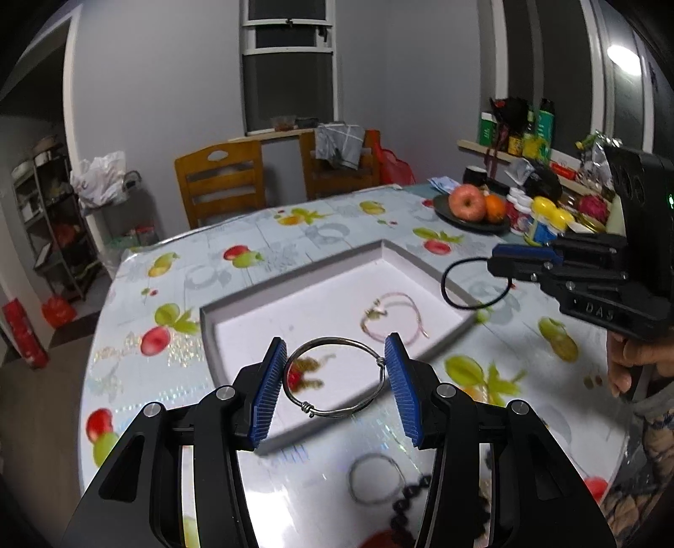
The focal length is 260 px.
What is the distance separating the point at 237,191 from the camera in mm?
1144

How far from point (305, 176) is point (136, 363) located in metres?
1.144

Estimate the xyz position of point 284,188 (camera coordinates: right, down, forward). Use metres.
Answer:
(-0.291, -0.491, 1.337)

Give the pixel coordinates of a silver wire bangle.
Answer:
[337, 411]

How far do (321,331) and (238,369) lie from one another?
4.26 inches

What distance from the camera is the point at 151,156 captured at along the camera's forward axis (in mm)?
913

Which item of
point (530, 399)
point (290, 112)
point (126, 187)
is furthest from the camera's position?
point (290, 112)

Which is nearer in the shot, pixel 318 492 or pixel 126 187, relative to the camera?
pixel 318 492

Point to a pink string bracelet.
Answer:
[392,314]

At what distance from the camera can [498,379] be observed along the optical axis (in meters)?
0.235

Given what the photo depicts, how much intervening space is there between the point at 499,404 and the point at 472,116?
1173mm

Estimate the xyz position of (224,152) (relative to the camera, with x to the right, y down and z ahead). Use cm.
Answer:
(-52.9, -58.8, 102.8)

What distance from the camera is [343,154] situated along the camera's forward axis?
3.857 feet

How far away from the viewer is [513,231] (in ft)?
1.711

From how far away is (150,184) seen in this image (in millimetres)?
984

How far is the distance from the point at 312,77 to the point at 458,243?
1286 millimetres

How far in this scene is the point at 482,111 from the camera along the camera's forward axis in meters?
0.837

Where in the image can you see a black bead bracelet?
(411, 502)

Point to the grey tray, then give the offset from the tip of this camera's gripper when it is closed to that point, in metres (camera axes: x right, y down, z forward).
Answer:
(316, 305), offset (-0.028, 0.001, 0.212)

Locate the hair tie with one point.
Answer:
[453, 291]

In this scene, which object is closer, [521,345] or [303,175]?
[521,345]

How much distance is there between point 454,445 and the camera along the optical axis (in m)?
0.053
